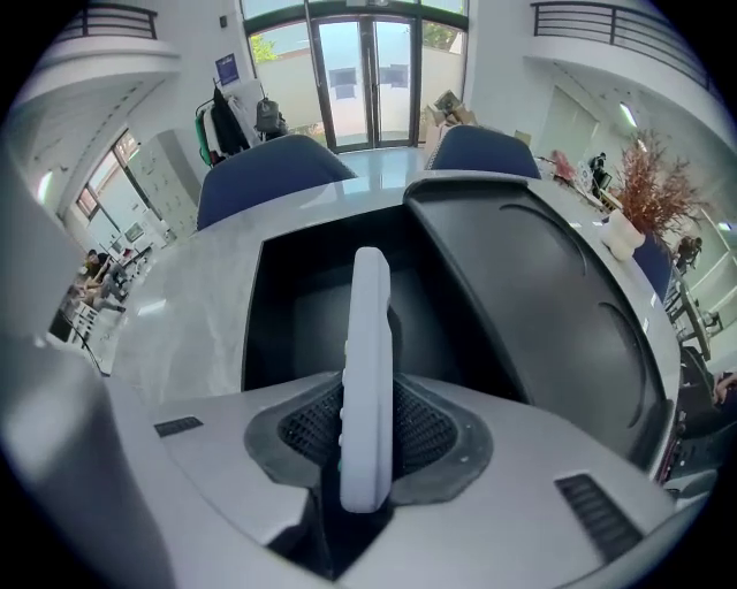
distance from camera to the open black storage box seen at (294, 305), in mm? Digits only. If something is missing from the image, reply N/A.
153

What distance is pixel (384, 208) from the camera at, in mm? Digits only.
131

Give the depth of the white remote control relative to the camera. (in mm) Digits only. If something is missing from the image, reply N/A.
86

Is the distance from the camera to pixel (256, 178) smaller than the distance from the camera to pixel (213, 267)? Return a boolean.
false

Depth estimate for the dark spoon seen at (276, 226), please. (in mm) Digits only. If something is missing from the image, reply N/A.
N/A

